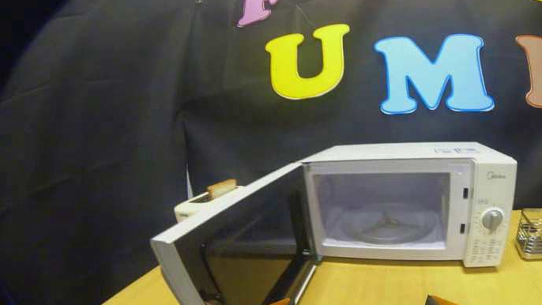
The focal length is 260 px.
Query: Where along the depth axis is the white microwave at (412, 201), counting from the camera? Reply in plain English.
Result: It's 580mm away.
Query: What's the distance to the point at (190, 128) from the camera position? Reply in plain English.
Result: The depth is 1078mm.
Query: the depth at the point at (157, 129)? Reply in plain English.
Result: I'd say 974mm.
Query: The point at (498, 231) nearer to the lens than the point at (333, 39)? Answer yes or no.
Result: Yes.
